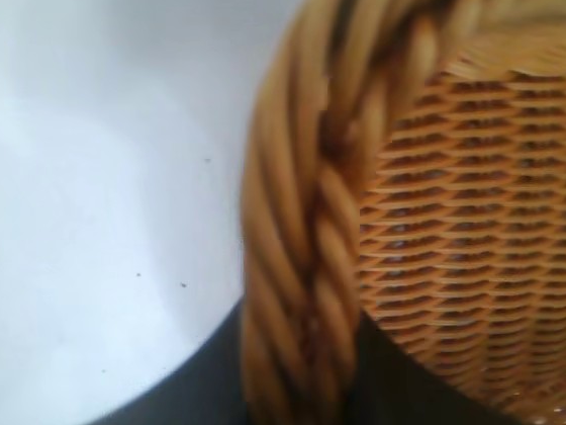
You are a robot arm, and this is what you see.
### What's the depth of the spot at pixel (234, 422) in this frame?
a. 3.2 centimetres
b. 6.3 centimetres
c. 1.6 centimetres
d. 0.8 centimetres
b. 6.3 centimetres

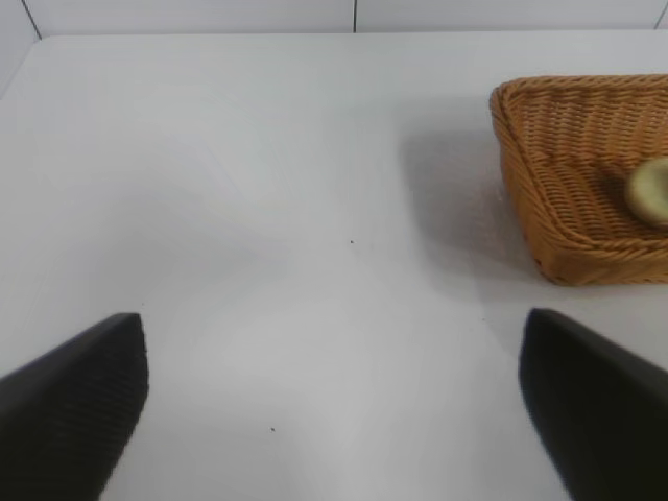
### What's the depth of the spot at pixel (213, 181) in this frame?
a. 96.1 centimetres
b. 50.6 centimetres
b. 50.6 centimetres

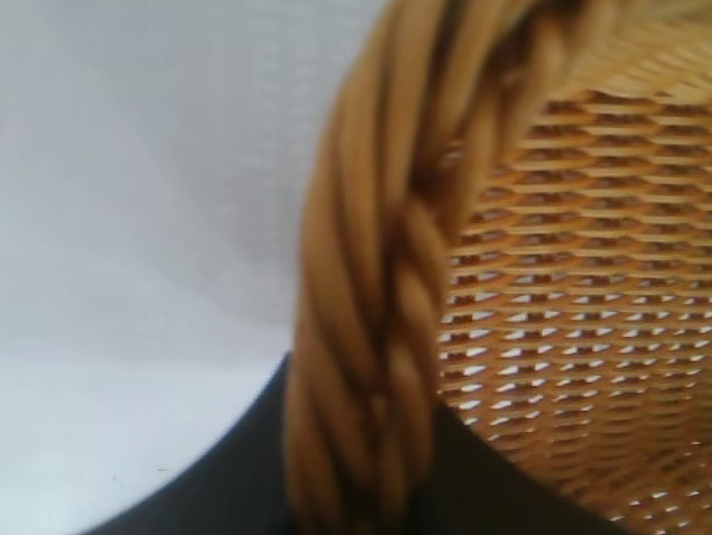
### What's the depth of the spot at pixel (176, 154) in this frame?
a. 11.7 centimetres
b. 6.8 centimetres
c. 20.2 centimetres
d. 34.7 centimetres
c. 20.2 centimetres

